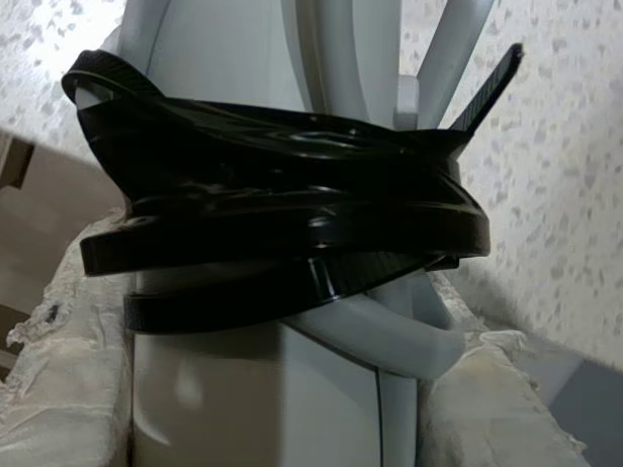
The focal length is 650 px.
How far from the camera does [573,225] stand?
0.231 m

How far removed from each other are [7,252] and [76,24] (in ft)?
2.070

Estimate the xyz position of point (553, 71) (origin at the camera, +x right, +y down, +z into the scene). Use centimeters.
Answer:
(7.4, -5.0, 22.1)

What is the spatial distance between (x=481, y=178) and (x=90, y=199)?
2.006ft

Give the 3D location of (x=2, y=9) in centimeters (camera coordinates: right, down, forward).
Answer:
(-8.9, -6.5, 17.9)

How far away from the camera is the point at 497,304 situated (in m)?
0.230

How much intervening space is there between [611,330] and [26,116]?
0.206 meters

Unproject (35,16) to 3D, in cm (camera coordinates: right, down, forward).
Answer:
(-8.0, -6.3, 18.1)

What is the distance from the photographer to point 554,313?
0.771 feet

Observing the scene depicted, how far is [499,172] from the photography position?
0.223 meters

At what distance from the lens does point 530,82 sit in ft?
0.722

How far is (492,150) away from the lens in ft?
0.725

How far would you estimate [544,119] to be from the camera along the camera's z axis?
223mm

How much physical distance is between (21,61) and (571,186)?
178 mm

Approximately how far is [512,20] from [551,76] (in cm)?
2.2

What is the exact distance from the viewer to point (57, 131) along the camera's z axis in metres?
0.188

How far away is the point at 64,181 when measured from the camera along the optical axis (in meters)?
0.735
